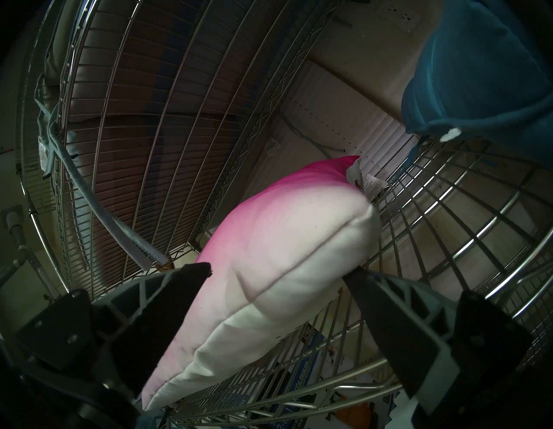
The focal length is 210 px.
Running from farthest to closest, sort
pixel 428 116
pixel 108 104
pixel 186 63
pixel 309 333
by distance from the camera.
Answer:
1. pixel 309 333
2. pixel 186 63
3. pixel 108 104
4. pixel 428 116

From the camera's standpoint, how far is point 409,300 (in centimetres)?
7.2

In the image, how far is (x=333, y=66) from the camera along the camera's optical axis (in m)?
0.55

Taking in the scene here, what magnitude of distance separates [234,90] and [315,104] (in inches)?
11.70

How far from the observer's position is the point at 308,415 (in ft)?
0.44

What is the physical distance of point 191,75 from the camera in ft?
1.01

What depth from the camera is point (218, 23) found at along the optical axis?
10.61 inches

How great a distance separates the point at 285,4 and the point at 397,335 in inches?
19.74

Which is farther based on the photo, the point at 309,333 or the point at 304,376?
the point at 309,333

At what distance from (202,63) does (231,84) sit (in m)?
0.09

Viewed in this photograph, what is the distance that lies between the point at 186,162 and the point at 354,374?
47.0 centimetres

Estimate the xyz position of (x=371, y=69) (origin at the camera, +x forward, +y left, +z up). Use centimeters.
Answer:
(51.2, -26.3, 37.7)

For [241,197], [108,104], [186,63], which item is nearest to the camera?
[108,104]

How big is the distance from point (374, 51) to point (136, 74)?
56.7 centimetres

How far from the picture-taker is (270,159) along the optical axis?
0.75 metres

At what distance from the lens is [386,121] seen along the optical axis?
0.55m

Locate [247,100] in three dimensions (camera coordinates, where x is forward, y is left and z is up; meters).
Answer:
(0.474, 0.061, 0.255)

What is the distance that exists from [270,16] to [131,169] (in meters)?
0.37

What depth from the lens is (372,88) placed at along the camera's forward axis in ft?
1.75

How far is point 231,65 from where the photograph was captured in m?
0.36

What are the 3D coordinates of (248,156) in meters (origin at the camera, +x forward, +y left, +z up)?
(0.686, 0.081, 0.178)

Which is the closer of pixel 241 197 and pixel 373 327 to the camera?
pixel 373 327

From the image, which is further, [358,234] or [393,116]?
[393,116]
